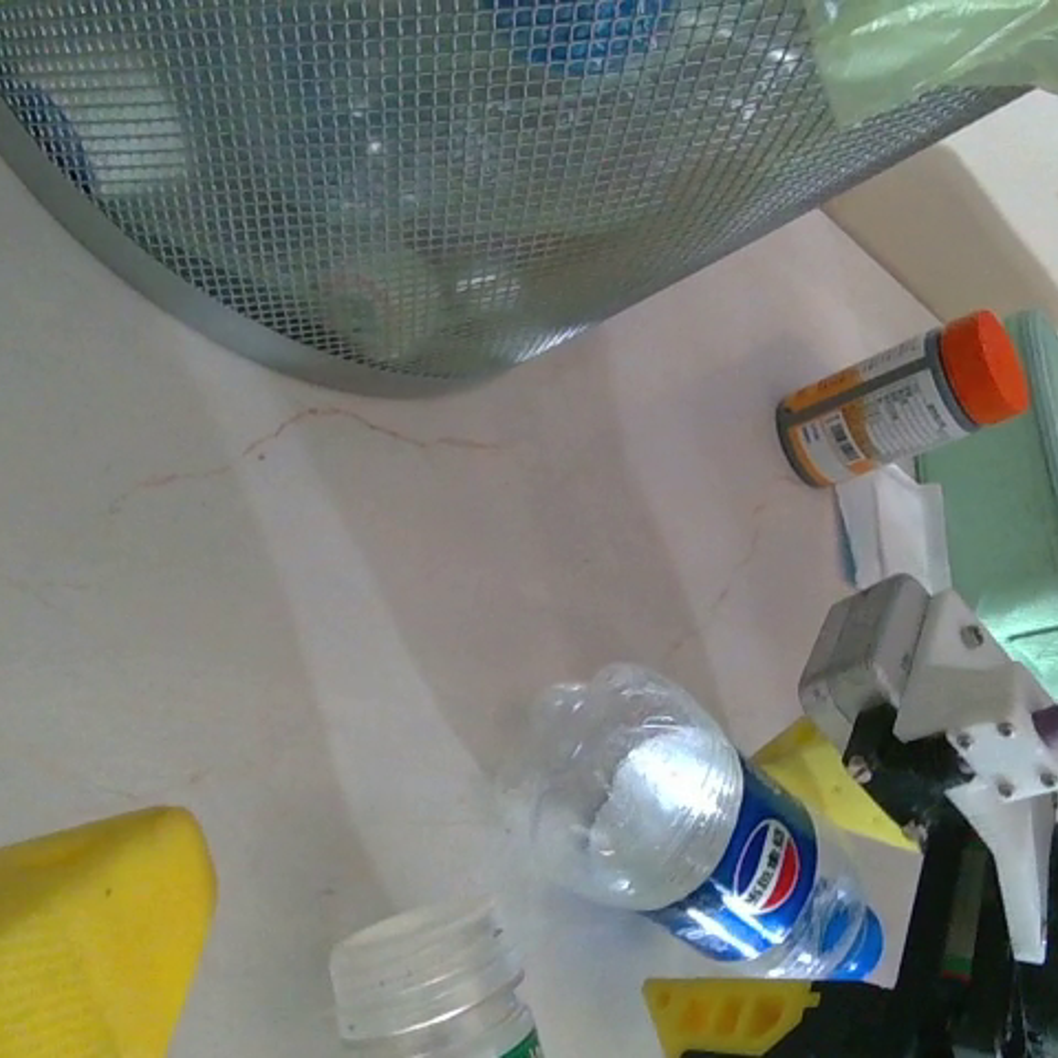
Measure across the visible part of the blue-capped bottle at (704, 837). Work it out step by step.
Actual size ≈ 5.2 cm
Opposite edges: (661, 924), (743, 760)
Apparent size = √((743 - 661)² + (924 - 760)²) = 183 px
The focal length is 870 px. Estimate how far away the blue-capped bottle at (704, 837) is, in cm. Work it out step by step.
Distance = focal length · actual size / apparent size = 870 · 5.2 / 183 = 24.7 cm
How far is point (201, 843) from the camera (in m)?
0.095
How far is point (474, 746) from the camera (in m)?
0.253
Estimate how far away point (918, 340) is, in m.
0.402
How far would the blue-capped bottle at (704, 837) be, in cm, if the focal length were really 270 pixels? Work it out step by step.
Distance = focal length · actual size / apparent size = 270 · 5.2 / 183 = 7.7 cm
